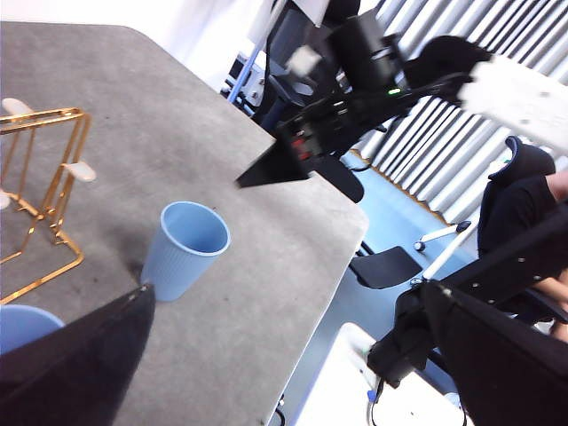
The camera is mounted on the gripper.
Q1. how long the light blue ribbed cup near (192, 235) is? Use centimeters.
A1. Around 12.0 cm long.

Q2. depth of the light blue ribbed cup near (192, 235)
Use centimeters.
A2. I'd say 50.1 cm.

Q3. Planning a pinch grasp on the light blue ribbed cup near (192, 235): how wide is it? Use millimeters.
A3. Somewhere near 70 mm.

